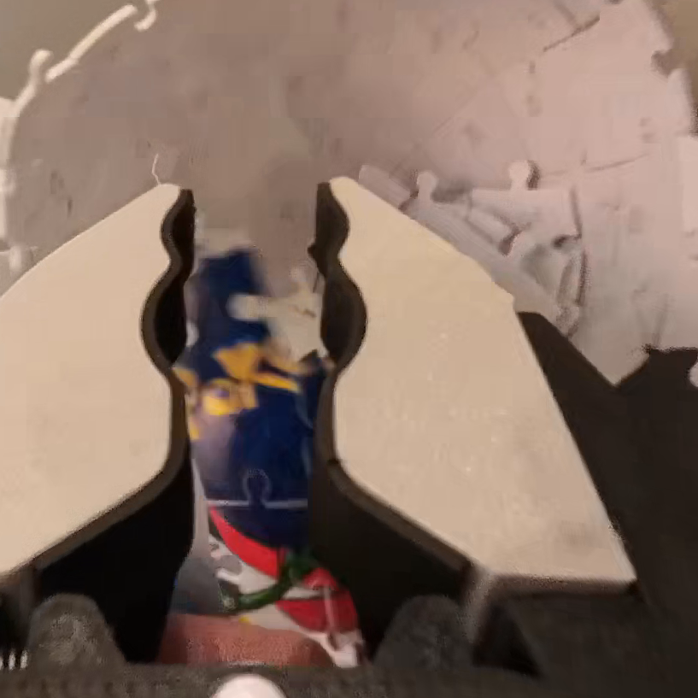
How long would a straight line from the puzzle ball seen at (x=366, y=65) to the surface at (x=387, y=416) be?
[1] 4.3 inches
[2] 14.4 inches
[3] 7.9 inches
[1]
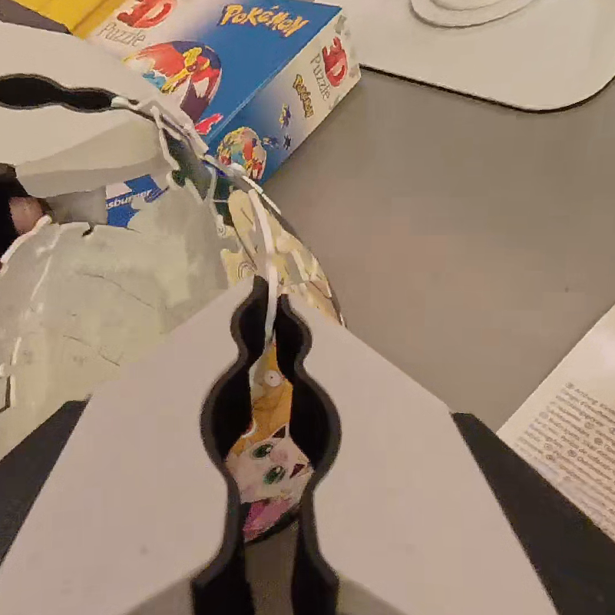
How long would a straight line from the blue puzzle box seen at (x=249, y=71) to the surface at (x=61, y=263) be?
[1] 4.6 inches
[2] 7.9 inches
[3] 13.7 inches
[2]
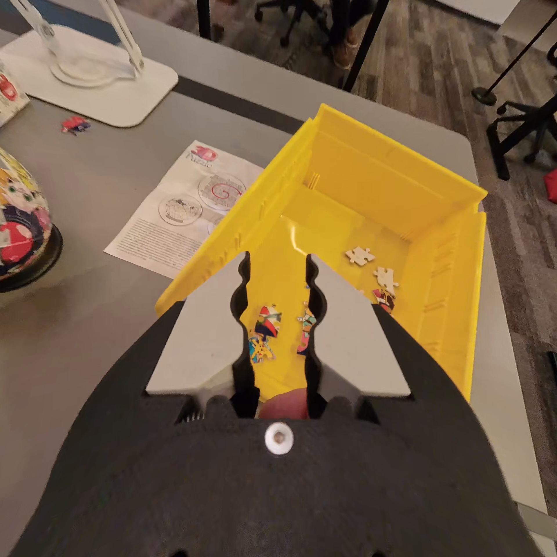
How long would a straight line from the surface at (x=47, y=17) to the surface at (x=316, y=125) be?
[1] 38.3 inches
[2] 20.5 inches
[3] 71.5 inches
[2]
